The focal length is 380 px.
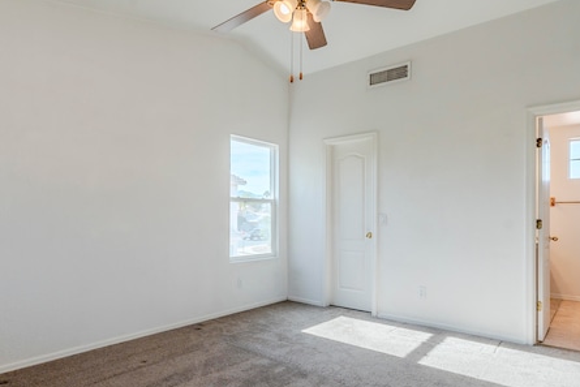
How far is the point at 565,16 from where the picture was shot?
346 centimetres

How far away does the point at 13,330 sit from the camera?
2.80 meters

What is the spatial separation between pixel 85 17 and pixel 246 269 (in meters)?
3.09

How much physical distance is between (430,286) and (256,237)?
7.04 feet

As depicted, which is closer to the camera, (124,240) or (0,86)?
(0,86)

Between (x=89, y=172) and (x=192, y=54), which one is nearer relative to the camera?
(x=89, y=172)

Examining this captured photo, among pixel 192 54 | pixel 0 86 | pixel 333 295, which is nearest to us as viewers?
pixel 0 86

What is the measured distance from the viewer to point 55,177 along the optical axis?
10.1ft

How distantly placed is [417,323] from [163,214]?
2.95 meters

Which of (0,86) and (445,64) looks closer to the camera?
(0,86)

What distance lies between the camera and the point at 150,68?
12.5 ft

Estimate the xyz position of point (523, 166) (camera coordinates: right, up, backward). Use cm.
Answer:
(212, 24, -361)

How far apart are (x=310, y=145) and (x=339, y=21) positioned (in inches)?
61.6

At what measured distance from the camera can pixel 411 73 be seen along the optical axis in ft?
14.0

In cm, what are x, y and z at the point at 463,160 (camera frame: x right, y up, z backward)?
(172, 32, -393)

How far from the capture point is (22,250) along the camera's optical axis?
9.48 ft

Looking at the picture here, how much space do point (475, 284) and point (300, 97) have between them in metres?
3.13

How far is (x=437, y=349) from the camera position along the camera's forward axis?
11.1 feet

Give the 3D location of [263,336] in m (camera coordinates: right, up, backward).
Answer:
(-0.26, -1.41, -3.65)

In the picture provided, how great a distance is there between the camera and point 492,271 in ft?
12.2

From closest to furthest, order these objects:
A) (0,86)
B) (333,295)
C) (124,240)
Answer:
(0,86) < (124,240) < (333,295)

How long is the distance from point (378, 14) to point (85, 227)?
342 cm

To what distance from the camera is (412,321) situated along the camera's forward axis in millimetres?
4169
